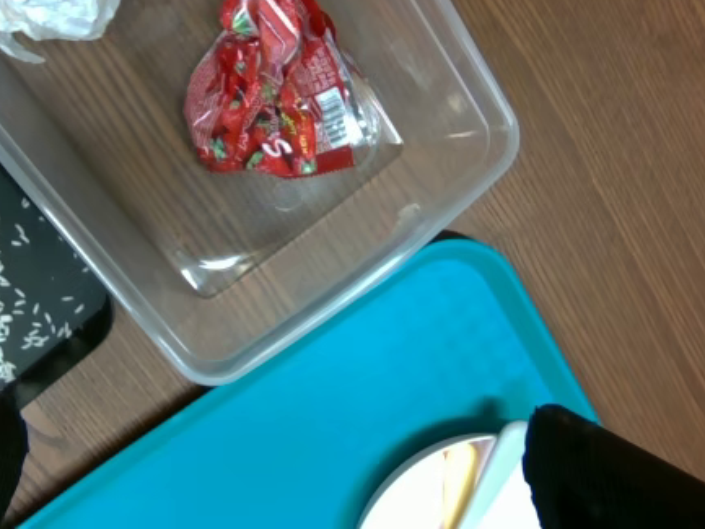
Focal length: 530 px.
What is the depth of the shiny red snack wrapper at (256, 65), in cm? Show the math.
Actual size ≈ 8.4 cm
Opposite edges: (190, 80), (336, 47)
Size in pixels = √((336 - 190)² + (80 - 47)²) = 150 px
Depth = focal length · actual size / size in pixels = 530 · 8.4 / 150 = 29.7 cm
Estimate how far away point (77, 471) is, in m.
0.323
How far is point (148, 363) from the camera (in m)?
0.321
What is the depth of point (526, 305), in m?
0.339
